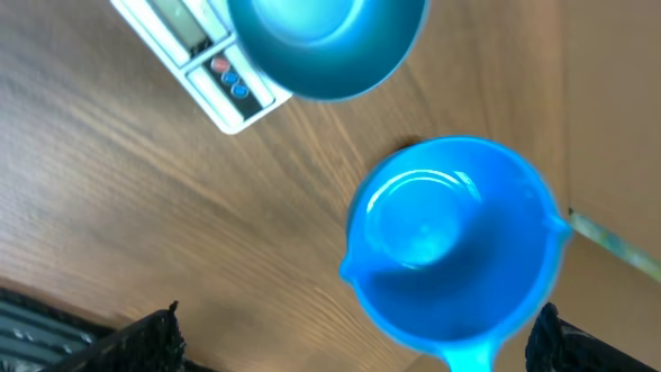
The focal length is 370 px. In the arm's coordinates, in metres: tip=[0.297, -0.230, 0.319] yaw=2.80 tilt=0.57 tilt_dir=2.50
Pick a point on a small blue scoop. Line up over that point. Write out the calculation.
Small blue scoop: at (458, 229)
Where the gripper would land: (172, 61)
Offset right in the image ≈ 0.080 m
Offset up in the image ≈ -0.028 m
Image right, in the arm's axes = (cos(yaw), sin(yaw)) = (cos(2.80), sin(2.80)) = (-0.942, 0.335)
Image up, in the arm's axes = (-sin(yaw), cos(yaw)) = (-0.335, -0.942)
Move = offset right × image right + offset up × image up = 0.080 × (-0.942, 0.335) + (-0.028) × (-0.335, -0.942) = (-0.066, 0.053) m
Target = tip + move = (0.297, -0.230) + (-0.066, 0.053) = (0.231, -0.177) m
Distance to move = √((-0.066)² + 0.053²) = 0.085 m
Lined up already (within 0.02 m)? 0.085 ≥ 0.02, so no
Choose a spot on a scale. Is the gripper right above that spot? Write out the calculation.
Scale: at (183, 27)
Where the gripper would land: (172, 61)
Offset right in the image ≈ 0.015 m
Offset up in the image ≈ 0.027 m
Image right, in the arm's axes = (cos(yaw), sin(yaw)) = (cos(2.80), sin(2.80)) = (-0.942, 0.335)
Image up, in the arm's axes = (-sin(yaw), cos(yaw)) = (-0.335, -0.942)
Move = offset right × image right + offset up × image up = 0.015 × (-0.942, 0.335) + 0.027 × (-0.335, -0.942) = (-0.023, -0.020) m
Target = tip + move = (0.297, -0.230) + (-0.023, -0.020) = (0.274, -0.250) m
Distance to move = √((-0.023)² + (-0.020)²) = 0.030 m
Lined up (within 0.02 m)? 0.030 ≥ 0.02, so no
